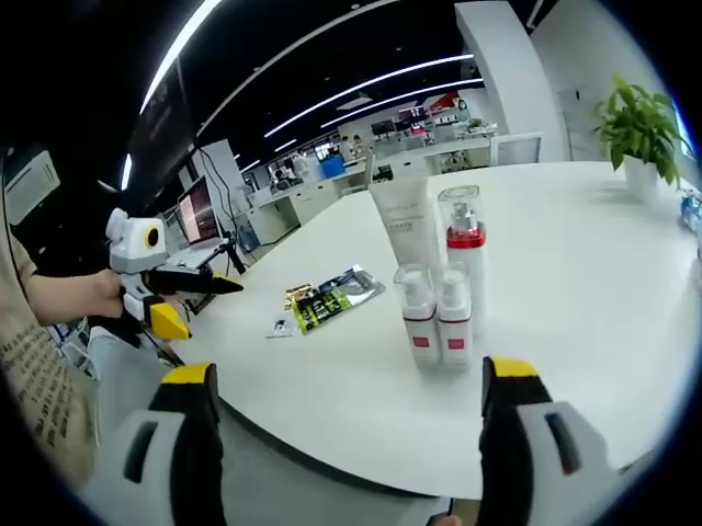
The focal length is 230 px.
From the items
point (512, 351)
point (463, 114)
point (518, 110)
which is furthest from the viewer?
point (463, 114)

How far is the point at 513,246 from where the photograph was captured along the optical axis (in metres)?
0.344

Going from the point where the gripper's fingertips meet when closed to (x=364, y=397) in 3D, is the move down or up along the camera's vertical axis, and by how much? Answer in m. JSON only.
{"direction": "down", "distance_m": 0.093}

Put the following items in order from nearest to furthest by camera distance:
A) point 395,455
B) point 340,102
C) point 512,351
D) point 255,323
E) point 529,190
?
point 395,455 → point 512,351 → point 255,323 → point 529,190 → point 340,102

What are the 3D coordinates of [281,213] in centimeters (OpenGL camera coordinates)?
(-125.6, 90.4, -408.1)

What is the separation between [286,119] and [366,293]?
540.9 centimetres

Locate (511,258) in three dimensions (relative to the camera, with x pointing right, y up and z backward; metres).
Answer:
(0.275, 0.007, -0.321)

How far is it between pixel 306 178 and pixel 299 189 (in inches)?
10.58

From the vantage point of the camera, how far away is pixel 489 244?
0.382 m

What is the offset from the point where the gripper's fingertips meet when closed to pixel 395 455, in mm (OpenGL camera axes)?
(30, -117, -21)

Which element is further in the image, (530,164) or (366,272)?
(530,164)

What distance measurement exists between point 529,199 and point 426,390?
581 millimetres

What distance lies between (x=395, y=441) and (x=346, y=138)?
5936 mm

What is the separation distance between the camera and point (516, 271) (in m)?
0.292

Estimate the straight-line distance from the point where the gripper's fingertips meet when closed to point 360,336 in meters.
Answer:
0.189

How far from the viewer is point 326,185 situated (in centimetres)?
278.4

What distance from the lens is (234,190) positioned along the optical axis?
390.8 cm

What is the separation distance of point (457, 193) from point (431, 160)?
2.676 m

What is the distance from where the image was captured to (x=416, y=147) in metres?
3.840

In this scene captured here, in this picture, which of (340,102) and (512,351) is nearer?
(512,351)

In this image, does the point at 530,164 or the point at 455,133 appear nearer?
the point at 530,164

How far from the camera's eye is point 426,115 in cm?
404.4

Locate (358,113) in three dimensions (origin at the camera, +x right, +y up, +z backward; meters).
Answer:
(0.221, 3.711, -4.900)

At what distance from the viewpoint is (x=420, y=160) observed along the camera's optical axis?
2.163 metres

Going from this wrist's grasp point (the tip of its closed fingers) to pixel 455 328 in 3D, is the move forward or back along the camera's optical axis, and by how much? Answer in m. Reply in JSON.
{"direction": "forward", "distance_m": 0.044}

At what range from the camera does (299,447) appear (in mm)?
180

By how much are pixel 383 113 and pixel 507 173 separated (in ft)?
16.941
